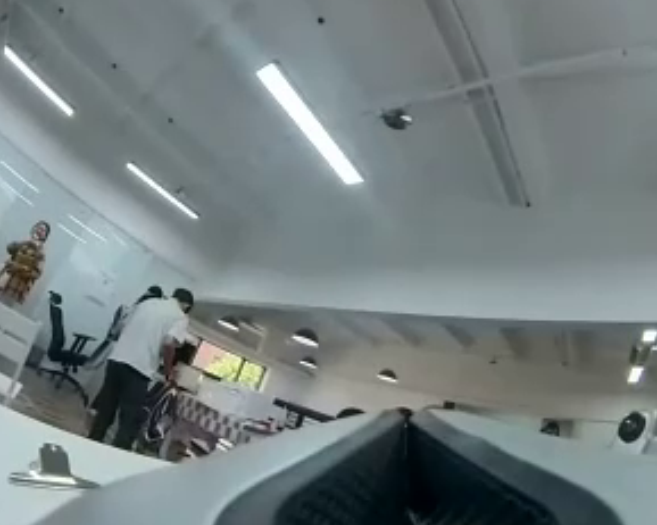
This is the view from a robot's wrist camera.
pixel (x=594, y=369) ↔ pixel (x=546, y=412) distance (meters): 1.13
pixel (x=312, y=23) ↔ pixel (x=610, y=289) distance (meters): 3.24
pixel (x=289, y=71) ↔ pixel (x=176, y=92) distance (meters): 1.72
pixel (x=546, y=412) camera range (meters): 4.66
